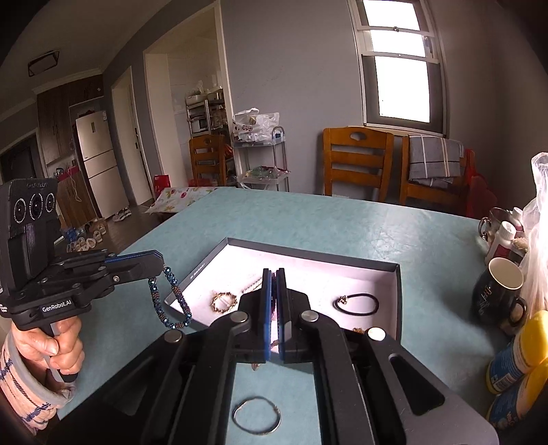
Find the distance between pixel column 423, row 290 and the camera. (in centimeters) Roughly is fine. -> 26 cm
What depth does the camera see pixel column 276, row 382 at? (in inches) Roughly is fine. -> 7 in
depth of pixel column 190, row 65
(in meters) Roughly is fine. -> 1.97 m
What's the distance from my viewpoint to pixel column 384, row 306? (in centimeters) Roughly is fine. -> 25 cm
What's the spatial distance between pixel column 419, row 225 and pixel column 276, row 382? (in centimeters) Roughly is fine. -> 44 cm
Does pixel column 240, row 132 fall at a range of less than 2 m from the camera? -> Yes
